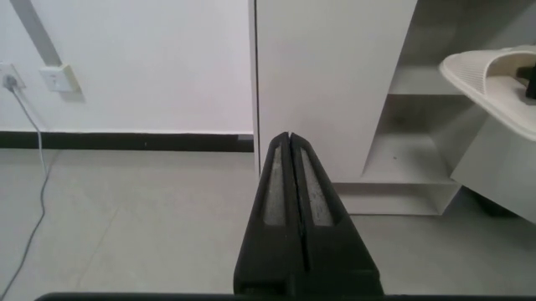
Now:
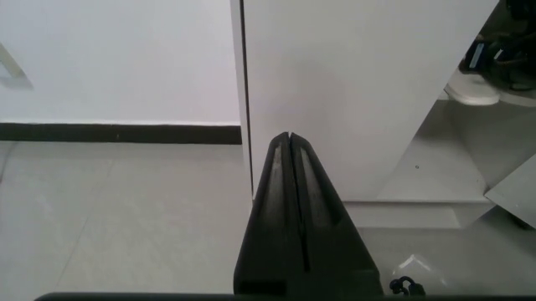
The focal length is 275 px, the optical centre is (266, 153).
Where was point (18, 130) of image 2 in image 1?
[64, 139]
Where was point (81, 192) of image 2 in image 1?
[115, 188]
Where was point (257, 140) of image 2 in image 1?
[266, 121]
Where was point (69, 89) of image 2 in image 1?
[113, 103]
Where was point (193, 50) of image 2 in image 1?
[215, 70]
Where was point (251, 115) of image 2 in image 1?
[263, 100]
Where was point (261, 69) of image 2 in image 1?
[270, 64]
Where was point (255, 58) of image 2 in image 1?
[266, 57]
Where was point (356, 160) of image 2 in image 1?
[340, 140]
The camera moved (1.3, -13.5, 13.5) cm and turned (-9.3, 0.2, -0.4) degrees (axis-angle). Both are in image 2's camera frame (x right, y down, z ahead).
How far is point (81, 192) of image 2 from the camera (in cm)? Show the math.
Match in image 1: (115, 188)
Lens distortion: small
With the camera's turn undone = (115, 188) rotated by (9.3, -0.2, 0.4) degrees = (115, 142)
Shift in y = 142 - 192 = -50 px
Pixels from centre = 142 - 153 = -11 px
Depth = (focal length × move down - pixels from centre × move ahead) / shift = (275 × (-13.5) - (-11) × 13.5) / (-50) = (-3712.5 - (-148.5)) / (-50) = -3564 / (-50) = 71.3 cm
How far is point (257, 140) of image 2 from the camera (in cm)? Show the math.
Match in image 1: (266, 121)
Lens distortion: small
With the camera's turn undone = (266, 121) rotated by (9.3, -0.2, 0.4) degrees = (265, 74)
Shift in y = 74 - 140 = -66 px
Pixels from centre = 74 - 153 = -79 px
Depth = (focal length × move down - pixels from centre × move ahead) / shift = (275 × (-13.5) - (-79) × 13.5) / (-66) = (-3712.5 - (-1066.5)) / (-66) = -2646 / (-66) = 40.1 cm
